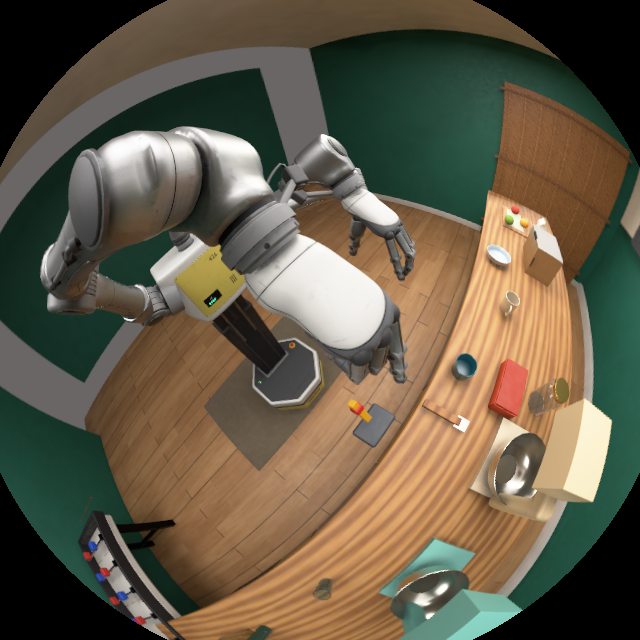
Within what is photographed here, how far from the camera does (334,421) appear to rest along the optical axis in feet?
5.038

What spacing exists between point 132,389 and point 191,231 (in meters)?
3.299

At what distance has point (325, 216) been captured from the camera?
322.0 cm

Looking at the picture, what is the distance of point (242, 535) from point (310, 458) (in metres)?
0.991

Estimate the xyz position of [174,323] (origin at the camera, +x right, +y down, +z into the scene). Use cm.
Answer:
(-204.0, 4.9, 251.8)

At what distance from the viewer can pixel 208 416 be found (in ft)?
5.610

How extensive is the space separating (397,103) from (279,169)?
323.3 centimetres

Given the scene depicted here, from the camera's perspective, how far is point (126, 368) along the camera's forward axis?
7.399 ft

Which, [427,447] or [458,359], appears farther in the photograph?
[458,359]

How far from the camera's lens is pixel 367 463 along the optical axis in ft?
4.274

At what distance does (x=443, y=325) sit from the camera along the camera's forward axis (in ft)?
5.898

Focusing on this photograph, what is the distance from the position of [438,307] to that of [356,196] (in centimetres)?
195.0

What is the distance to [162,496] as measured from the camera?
1.225 meters

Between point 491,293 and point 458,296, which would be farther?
point 458,296

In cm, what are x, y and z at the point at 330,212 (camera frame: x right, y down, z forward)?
(17.6, -180.3, 327.4)

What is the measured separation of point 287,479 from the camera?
1.319 meters

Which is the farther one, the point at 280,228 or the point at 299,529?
the point at 299,529

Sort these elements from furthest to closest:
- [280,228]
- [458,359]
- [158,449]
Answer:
[158,449]
[458,359]
[280,228]

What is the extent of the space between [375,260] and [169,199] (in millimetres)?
2550

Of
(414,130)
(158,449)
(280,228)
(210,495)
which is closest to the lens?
(280,228)

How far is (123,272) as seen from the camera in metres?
2.573

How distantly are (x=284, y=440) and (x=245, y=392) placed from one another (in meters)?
0.574

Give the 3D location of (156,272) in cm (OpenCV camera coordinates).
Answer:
(-53.3, -15.5, 54.3)
